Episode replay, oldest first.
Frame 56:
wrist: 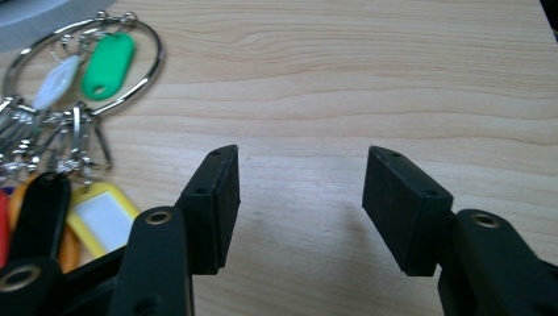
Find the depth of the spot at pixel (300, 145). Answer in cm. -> Depth: 13.5 cm.
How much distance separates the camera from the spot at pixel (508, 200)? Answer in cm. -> About 12.0 cm.
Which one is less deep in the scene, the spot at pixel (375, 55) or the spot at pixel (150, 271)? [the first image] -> The spot at pixel (150, 271) is closer.
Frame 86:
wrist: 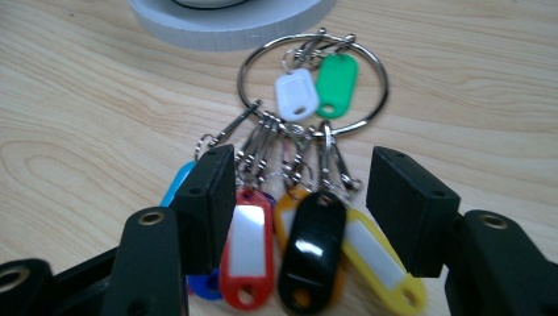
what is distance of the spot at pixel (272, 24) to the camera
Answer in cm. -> That's 18.2 cm.
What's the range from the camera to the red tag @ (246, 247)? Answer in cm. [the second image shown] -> Roughly 11.3 cm from the viewpoint.
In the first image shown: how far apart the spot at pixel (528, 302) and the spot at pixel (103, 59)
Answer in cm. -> Estimated: 19.9 cm.
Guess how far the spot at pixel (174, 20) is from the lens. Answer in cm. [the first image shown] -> Roughly 18.4 cm.
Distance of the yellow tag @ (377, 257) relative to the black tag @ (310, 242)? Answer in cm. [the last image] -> It's about 3.0 cm.
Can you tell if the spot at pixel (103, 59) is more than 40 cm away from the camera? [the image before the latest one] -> No
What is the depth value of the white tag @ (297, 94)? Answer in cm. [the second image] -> I'd estimate 16.1 cm.
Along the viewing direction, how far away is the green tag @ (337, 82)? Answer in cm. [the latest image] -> I'd say 16.6 cm.
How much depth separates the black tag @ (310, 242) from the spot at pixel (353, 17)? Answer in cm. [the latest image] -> by 9.4 cm
